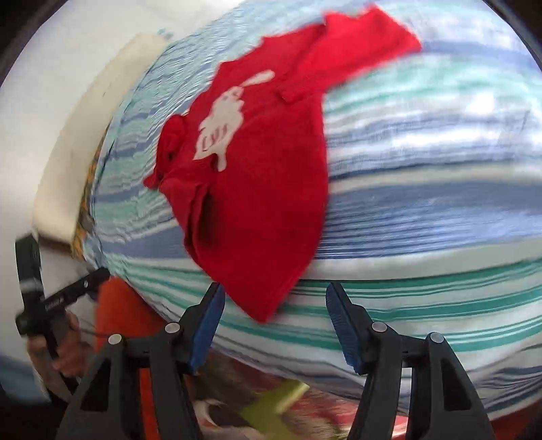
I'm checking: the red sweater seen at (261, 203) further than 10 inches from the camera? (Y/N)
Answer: N
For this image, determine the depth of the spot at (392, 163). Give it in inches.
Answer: 5.1 inches
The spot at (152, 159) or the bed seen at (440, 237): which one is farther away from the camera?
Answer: the spot at (152, 159)
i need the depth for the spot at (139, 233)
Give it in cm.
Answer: 43.3 centimetres
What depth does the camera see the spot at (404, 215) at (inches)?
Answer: 4.6 inches
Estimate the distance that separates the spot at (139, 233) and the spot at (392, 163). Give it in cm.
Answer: 51.7 centimetres
